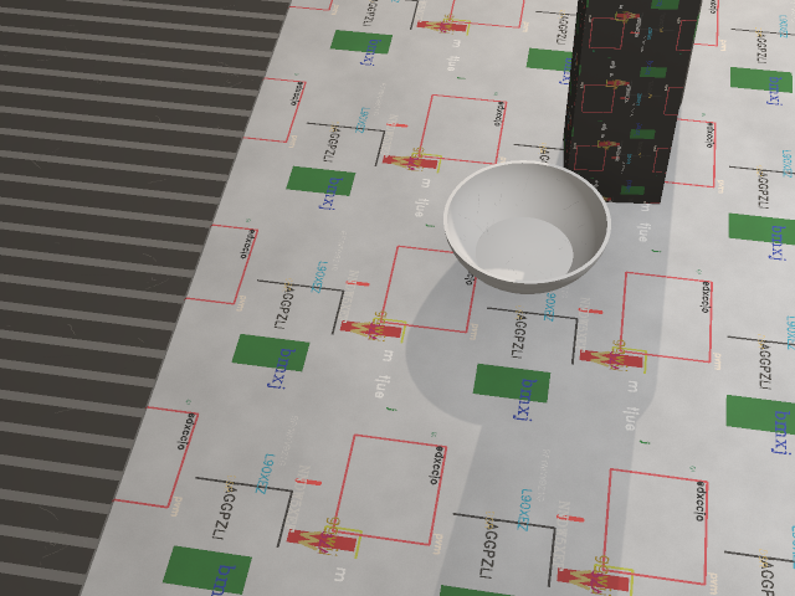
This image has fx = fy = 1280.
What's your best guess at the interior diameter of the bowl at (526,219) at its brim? 10.2 cm
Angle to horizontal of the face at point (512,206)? 48°
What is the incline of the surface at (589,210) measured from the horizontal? 64°
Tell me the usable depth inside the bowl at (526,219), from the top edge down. 3.2 cm
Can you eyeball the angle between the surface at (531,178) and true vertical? 24°
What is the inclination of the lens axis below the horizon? 51°
